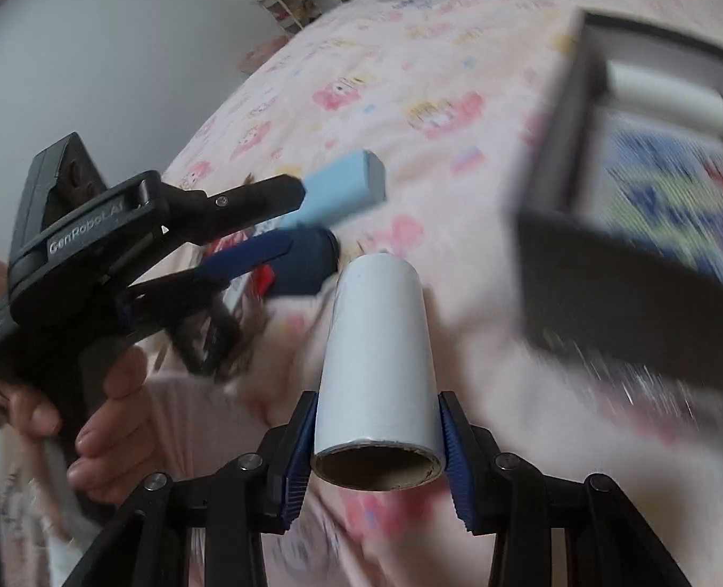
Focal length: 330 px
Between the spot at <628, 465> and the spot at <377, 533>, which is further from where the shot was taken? The spot at <377, 533>.
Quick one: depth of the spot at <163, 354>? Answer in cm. Roughly 30.8cm from the viewpoint.
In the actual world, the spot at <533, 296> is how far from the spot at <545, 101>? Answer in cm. 20.6cm
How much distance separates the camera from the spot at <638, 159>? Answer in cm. The camera is 13.7cm from the spot at <638, 159>.
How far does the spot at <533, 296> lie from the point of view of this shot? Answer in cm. It's 11.2cm away.
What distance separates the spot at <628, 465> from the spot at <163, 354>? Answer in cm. I get 39.8cm.
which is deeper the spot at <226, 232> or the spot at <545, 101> The spot at <545, 101> is further.
